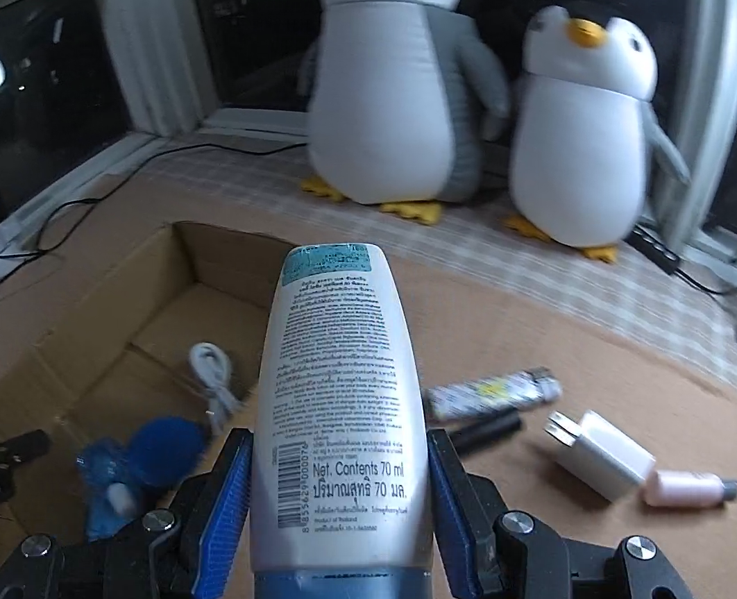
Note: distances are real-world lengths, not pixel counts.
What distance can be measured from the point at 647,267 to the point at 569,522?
25.5cm

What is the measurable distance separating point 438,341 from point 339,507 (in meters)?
0.21

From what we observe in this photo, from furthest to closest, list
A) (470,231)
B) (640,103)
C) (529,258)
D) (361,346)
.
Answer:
(470,231) → (529,258) → (640,103) → (361,346)

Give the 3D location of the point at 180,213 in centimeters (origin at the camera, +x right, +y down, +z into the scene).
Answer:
(-21.0, -10.0, 44.5)

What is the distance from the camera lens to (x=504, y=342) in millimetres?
286

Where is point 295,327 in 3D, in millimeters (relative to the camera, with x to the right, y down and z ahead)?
(-21, 8, 120)

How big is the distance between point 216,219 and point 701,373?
1.535 feet

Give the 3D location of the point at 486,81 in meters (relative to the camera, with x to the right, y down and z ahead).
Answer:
(0.101, -0.184, 0.319)

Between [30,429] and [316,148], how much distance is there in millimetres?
358

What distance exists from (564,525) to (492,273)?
0.20m

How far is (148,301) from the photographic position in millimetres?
308

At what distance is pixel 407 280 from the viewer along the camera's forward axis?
13.24 inches

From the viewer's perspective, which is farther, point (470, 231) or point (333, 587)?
point (470, 231)

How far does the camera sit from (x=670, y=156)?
0.27m

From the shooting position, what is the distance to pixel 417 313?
0.31 meters

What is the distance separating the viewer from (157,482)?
7.87 inches

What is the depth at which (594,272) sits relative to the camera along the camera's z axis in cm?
33.4

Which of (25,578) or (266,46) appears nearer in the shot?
(25,578)

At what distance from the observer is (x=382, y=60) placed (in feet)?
1.04

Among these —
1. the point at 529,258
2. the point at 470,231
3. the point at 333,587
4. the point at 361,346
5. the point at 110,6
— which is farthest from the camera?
the point at 110,6

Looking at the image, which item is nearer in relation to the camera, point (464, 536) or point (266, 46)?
point (464, 536)

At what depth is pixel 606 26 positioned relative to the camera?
9.03 inches

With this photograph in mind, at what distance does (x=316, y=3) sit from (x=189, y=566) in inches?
22.24
